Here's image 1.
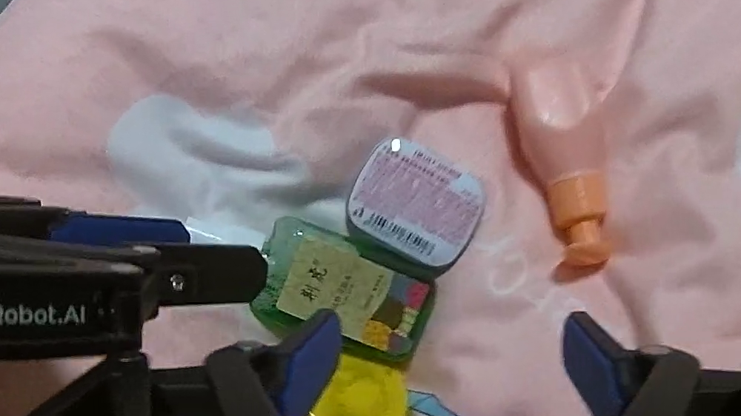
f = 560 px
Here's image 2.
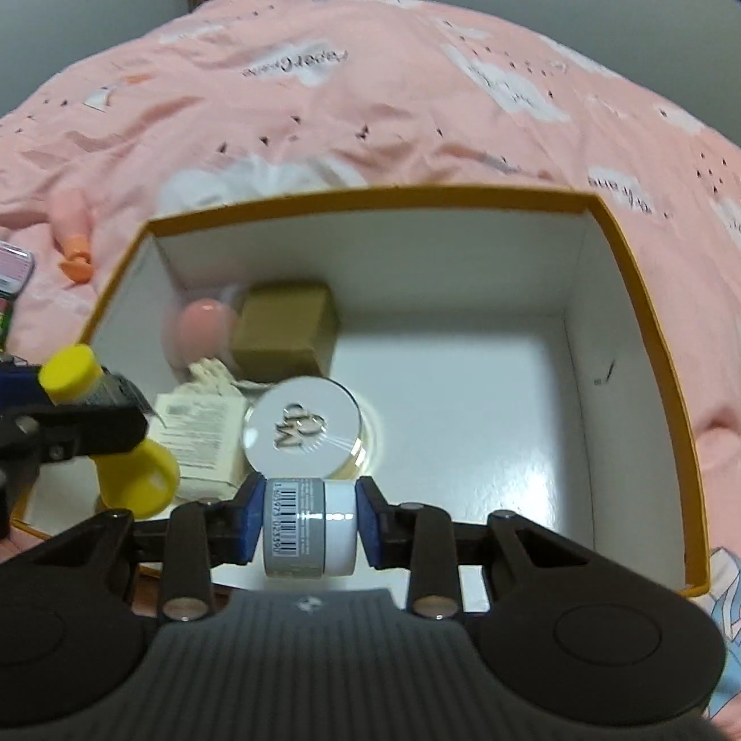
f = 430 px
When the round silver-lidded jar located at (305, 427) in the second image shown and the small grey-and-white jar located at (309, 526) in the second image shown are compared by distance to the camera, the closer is the small grey-and-white jar.
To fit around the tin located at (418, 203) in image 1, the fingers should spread 6.0 cm.
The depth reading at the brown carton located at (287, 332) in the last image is 27.4 cm.
